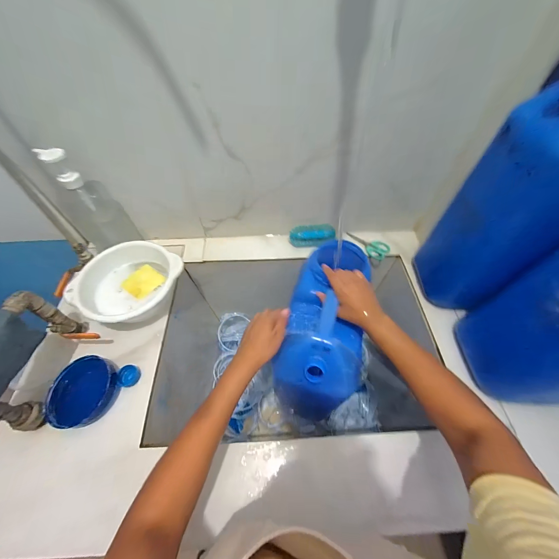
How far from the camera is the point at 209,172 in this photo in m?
0.55

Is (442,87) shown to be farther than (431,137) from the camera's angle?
No

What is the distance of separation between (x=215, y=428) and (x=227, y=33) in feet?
1.92

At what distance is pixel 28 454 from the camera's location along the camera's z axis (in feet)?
1.45

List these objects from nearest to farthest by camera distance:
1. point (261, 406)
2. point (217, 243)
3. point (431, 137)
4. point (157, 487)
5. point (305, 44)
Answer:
point (157, 487) → point (305, 44) → point (431, 137) → point (217, 243) → point (261, 406)

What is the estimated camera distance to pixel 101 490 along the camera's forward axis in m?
0.44

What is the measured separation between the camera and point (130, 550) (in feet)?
0.83

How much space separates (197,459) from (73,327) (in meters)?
0.41

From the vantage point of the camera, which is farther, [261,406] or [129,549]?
[261,406]

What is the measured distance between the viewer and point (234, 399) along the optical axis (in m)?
0.37

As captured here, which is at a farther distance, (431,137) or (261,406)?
(261,406)

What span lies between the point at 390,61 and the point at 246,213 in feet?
1.35

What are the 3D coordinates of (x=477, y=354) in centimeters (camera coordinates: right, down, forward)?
(37.9, 14.4, 48.2)

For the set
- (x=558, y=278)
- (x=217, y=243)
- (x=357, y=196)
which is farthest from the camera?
(x=217, y=243)

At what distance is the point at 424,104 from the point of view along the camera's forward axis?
0.49m

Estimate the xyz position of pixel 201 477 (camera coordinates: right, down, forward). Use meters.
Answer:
(-0.098, 0.251, 0.318)

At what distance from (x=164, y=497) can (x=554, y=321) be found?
21.32 inches

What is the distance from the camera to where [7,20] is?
14.41 inches

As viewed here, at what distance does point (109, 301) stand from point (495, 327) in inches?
30.35

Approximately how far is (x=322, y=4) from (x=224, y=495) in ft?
2.49

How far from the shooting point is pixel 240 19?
381mm

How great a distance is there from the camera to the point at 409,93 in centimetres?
48.9

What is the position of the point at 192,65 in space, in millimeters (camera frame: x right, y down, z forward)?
(-141, -346, 407)
